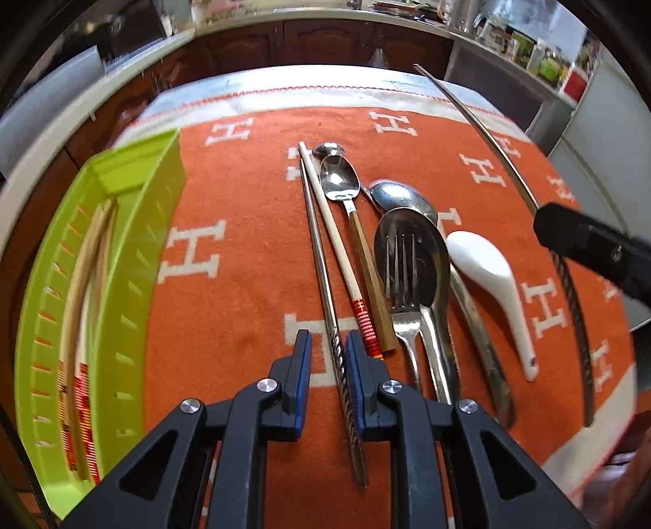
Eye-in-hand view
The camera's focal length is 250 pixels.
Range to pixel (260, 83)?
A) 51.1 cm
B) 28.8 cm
B

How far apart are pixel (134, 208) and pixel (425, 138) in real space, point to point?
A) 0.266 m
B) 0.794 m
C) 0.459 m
A

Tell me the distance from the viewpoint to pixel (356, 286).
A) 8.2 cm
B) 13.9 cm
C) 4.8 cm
B

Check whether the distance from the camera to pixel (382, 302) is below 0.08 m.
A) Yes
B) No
B

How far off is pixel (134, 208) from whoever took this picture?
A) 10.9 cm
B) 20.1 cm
A

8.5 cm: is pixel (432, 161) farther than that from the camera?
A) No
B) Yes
B

